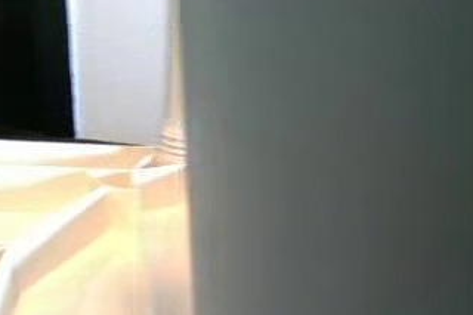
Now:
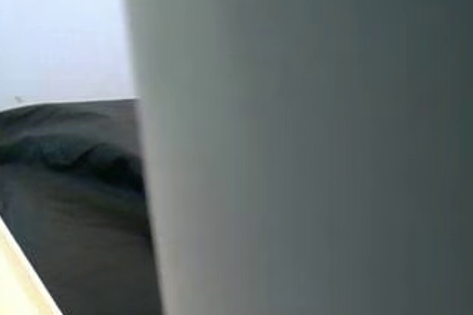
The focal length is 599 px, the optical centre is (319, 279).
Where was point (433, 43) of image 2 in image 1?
out of view
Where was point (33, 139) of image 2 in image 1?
hidden
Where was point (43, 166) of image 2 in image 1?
hidden
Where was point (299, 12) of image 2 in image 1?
out of view
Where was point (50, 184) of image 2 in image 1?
hidden
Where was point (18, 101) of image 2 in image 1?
hidden
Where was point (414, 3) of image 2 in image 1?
out of view
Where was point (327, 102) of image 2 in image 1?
out of view
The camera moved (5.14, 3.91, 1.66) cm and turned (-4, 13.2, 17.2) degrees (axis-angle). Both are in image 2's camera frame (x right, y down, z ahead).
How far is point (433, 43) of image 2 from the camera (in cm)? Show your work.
Match in image 1: out of view, so can't triangulate
Estimated depth: about 4.4 cm
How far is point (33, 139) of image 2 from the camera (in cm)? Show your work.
Match in image 1: hidden, so can't triangulate
Estimated depth: about 44.4 cm
